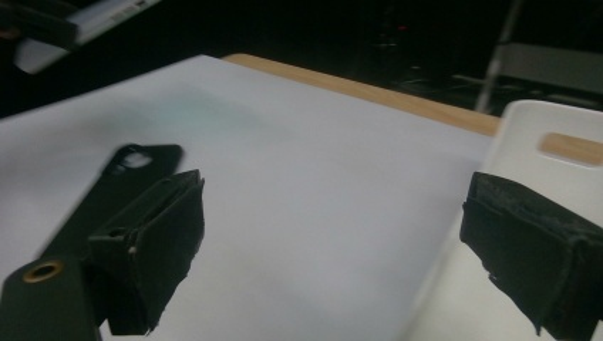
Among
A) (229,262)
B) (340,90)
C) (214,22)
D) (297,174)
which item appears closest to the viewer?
(229,262)

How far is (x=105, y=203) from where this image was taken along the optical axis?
0.935 ft

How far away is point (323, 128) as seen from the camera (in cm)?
39.8

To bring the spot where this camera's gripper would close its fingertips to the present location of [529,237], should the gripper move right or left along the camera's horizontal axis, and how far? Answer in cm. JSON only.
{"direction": "right", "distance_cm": 4.2}

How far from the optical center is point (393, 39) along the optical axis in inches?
72.74

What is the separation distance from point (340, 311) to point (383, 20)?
1952mm

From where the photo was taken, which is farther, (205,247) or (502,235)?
(205,247)

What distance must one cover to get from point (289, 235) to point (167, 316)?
4.20 inches

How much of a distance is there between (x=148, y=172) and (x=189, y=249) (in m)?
0.268

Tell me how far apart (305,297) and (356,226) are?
0.256ft

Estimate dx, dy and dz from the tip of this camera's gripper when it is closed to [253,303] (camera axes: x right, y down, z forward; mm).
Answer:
(-42, 87, 104)

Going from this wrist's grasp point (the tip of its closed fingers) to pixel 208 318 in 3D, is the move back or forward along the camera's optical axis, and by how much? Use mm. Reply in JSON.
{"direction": "forward", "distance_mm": 96}

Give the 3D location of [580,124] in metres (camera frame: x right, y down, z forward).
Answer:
(0.203, -0.033, 0.223)

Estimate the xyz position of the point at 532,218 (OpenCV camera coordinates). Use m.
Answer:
(0.052, 0.011, 0.068)

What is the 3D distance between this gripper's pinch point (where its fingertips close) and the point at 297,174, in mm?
215

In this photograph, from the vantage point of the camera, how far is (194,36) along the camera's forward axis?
4.407ft

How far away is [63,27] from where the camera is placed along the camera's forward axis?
265 millimetres

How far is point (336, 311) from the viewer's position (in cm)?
20.9

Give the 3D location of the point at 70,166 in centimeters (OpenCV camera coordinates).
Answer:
(-26.5, -0.4, 35.2)

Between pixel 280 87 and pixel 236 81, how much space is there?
84 millimetres

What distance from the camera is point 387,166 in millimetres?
329

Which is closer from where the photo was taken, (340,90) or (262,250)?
(262,250)

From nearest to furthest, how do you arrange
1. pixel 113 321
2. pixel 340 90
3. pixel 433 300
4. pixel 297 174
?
1. pixel 113 321
2. pixel 433 300
3. pixel 297 174
4. pixel 340 90

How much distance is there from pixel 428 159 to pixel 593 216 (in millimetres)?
140

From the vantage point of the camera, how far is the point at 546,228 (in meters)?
0.065

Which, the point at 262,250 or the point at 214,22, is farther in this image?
the point at 214,22

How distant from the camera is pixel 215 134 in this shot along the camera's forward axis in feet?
1.308
